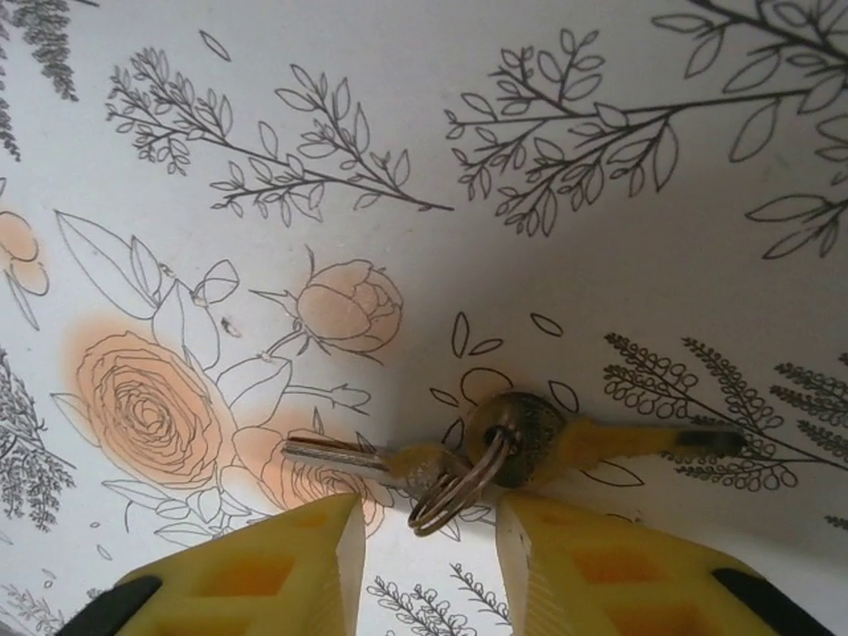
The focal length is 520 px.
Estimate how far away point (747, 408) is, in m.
0.072
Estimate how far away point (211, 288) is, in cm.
9.2
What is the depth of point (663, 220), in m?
0.066
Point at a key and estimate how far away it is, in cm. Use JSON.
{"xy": [549, 444], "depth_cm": 8.3}
